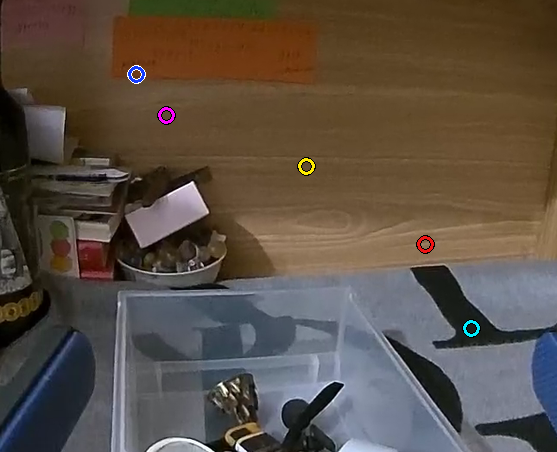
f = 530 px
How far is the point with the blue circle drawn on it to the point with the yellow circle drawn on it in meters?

About 0.202 m, straight-line.

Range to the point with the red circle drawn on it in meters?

I'd estimate 0.622 m.

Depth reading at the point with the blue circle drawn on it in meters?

Its depth is about 0.501 m.

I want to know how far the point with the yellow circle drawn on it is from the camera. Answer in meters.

Roughly 0.565 m from the viewpoint.

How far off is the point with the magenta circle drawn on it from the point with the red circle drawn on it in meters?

Best guess: 0.336 m.

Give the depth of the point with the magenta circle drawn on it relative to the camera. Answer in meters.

I'd say 0.520 m.

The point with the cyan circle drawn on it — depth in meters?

Roughly 0.465 m from the viewpoint.

